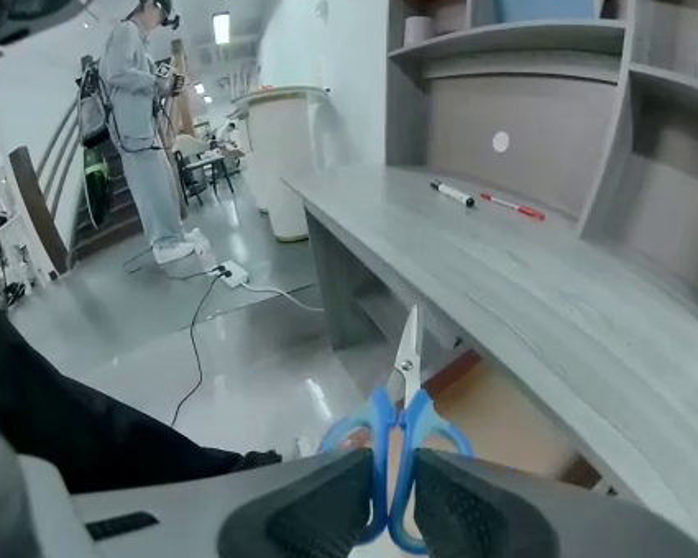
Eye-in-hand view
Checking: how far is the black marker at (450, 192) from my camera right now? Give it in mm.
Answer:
435
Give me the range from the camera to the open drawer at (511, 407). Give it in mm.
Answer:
205
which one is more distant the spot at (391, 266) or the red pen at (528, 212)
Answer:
red pen at (528, 212)
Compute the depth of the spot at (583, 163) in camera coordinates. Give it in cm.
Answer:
34.0
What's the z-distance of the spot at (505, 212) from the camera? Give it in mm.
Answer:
375
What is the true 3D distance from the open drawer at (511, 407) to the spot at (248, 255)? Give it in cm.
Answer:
138.4
